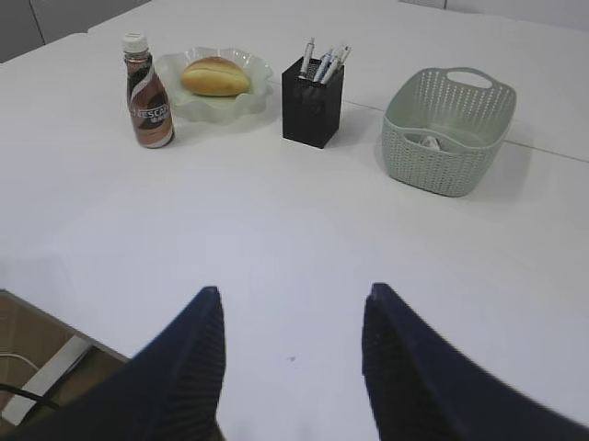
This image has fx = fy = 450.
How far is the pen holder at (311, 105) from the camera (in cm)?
69.6
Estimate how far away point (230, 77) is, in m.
0.778
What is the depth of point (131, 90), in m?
0.640
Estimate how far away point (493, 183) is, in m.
0.638
